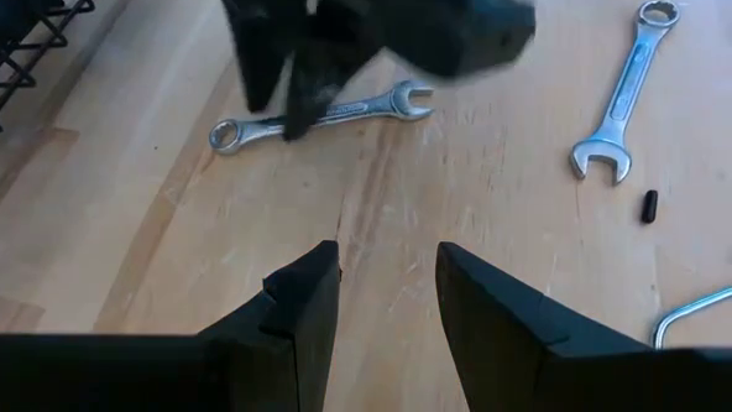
Operator: For the fingertips to meet the wrench at (x=601, y=147), what sideways, vertical and forward/back shift is required? [m]
Robot: To touch the wrench at (x=601, y=147), the robot must shift its gripper 0.112 metres right, 0.012 metres up and 0.086 metres forward.
